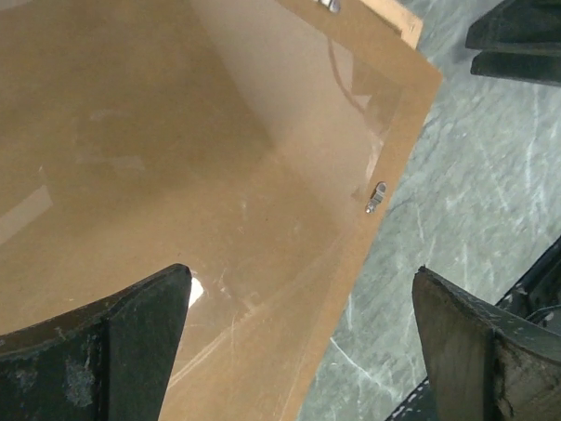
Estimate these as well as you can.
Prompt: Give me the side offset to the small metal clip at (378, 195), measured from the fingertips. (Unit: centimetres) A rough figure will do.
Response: right 5 centimetres

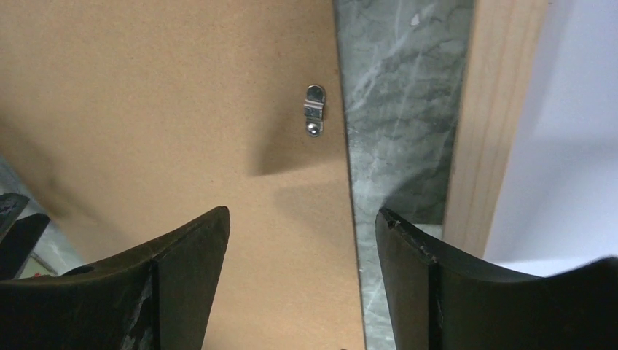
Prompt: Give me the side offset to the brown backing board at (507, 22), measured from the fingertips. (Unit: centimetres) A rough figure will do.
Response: right 5 centimetres

